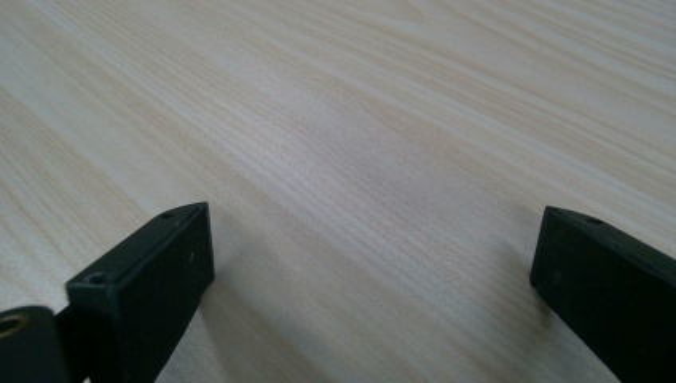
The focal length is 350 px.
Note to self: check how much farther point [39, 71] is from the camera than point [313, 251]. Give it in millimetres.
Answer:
34 mm
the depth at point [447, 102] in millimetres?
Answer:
127 mm
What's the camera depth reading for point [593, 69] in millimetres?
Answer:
135 mm
